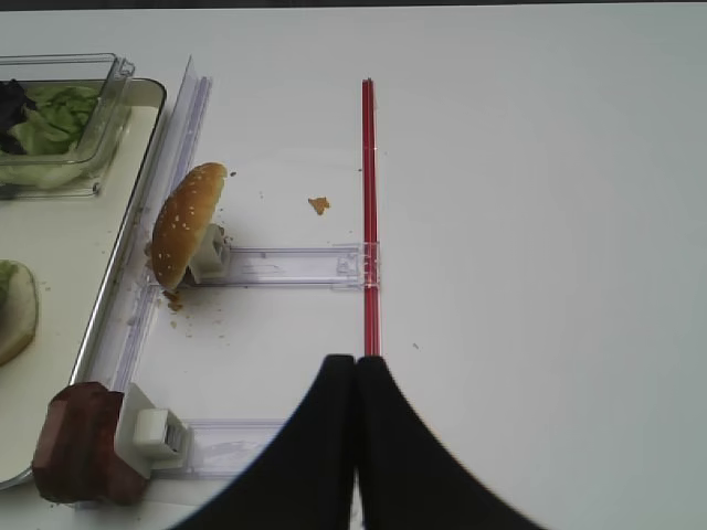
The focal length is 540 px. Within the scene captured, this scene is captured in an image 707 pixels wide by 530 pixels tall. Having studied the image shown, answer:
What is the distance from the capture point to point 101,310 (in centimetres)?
37.7

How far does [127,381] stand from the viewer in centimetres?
35.7

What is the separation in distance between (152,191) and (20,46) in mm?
285

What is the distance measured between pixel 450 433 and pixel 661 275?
7.96 inches

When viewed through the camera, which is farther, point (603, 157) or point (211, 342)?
point (603, 157)

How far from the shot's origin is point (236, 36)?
1.944ft

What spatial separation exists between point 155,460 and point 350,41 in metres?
0.455

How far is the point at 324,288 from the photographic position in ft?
1.303

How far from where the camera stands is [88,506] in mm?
310

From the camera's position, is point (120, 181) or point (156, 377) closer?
point (156, 377)

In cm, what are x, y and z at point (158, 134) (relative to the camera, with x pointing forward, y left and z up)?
(47.9, 17.5, 10.1)

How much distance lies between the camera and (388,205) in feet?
1.458

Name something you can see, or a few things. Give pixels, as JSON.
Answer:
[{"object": "clear holder", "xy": [287, 266]}]

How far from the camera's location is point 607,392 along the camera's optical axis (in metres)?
0.348

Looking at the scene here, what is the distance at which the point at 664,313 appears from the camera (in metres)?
0.381

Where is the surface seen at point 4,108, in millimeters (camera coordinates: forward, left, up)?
(482, 312, 124)

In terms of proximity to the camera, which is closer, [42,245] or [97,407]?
[97,407]

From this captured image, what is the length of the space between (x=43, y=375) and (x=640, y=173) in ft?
1.577
